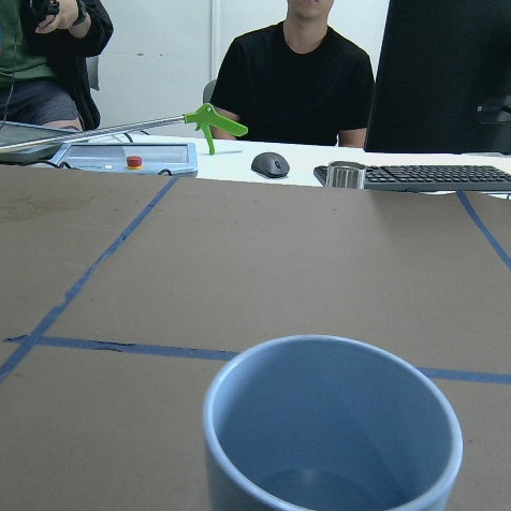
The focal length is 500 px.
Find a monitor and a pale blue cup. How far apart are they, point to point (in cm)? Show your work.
Monitor: pixel (467, 64), depth: about 71.4 cm
Pale blue cup: pixel (324, 424), depth: about 19.7 cm
Difference across the image: about 43.0 cm
Depth difference = 71.4 - 19.7 = 51.7 cm
Distance = sqrt(difference across the image^2 + depth difference^2) = sqrt(43.0^2 + 51.7^2) = 67.2 cm
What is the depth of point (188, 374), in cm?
32.5
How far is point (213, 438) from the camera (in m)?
0.138
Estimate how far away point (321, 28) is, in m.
1.482
